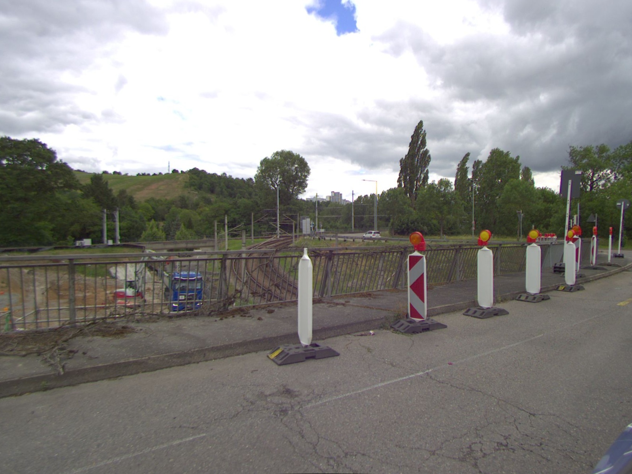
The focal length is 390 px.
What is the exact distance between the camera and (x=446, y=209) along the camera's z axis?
6698 cm

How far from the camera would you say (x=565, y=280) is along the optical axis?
10.7 m

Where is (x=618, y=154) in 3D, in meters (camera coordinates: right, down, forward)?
(49.56, -12.95, 62.65)

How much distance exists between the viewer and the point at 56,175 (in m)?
70.4

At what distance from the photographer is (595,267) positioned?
14.2 meters

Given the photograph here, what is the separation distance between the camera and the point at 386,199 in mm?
70446

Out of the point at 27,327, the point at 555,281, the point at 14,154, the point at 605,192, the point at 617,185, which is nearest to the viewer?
the point at 555,281

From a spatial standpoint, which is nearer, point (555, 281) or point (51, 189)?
point (555, 281)

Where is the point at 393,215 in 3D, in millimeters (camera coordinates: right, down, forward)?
(14380, -3760, 72154)

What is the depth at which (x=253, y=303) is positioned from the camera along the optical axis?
3302 cm

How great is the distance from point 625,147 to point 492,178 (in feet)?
71.3

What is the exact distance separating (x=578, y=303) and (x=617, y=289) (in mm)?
2859

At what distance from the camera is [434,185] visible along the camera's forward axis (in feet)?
201

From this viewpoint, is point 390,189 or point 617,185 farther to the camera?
point 390,189

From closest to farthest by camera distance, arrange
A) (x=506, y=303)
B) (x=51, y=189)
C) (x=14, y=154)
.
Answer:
(x=506, y=303)
(x=14, y=154)
(x=51, y=189)

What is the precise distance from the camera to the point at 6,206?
74.1 metres

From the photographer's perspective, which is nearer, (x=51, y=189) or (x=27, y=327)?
(x=27, y=327)

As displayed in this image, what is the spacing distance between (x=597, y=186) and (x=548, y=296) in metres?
68.8

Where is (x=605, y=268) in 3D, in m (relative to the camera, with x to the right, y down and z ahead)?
(10.61, 1.09, 14.09)

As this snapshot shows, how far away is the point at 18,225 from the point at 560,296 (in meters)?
87.1

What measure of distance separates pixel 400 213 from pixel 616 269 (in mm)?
57674

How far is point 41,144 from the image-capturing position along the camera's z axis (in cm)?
7516

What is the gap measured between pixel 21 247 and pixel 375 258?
280 feet
